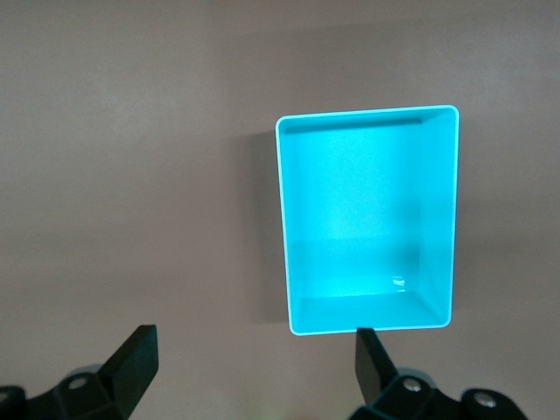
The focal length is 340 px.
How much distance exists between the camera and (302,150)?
510 mm

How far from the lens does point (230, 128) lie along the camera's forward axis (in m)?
0.505

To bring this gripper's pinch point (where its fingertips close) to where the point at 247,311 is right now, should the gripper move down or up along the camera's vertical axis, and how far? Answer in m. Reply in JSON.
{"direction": "down", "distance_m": 0.107}

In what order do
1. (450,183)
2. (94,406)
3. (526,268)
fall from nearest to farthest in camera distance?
1. (94,406)
2. (450,183)
3. (526,268)

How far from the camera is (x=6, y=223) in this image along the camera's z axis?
0.544 m

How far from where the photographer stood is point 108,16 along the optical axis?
479 millimetres

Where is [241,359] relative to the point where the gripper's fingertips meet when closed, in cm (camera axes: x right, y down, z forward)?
(-5.9, 19.7, 42.2)

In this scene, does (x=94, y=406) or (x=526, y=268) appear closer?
(x=94, y=406)

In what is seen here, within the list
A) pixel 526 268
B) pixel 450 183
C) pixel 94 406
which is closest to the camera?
pixel 94 406

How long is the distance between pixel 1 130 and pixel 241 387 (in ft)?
1.871

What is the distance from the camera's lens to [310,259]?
0.550 m

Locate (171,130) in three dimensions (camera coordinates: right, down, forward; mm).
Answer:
(-167, -121, 508)

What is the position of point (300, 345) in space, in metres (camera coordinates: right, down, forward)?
(0.031, 0.229, 0.578)

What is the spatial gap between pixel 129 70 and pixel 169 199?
198 mm

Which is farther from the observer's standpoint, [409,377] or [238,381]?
[238,381]

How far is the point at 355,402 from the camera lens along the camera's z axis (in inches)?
23.44

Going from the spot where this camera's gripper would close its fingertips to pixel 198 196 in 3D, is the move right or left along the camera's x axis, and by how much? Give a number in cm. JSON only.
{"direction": "left", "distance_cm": 12.0}

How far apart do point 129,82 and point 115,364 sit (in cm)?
47.9

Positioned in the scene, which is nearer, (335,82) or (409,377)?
(409,377)

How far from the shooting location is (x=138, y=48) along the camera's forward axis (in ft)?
1.594

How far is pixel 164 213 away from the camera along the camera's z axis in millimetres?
534

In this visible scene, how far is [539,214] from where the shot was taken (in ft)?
1.704

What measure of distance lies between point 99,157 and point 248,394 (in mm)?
473

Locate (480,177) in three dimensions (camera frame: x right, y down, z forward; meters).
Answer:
(0.302, -0.052, 0.512)

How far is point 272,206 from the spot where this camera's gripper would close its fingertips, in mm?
372

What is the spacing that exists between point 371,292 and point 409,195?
0.562 feet

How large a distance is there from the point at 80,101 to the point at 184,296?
34.1cm
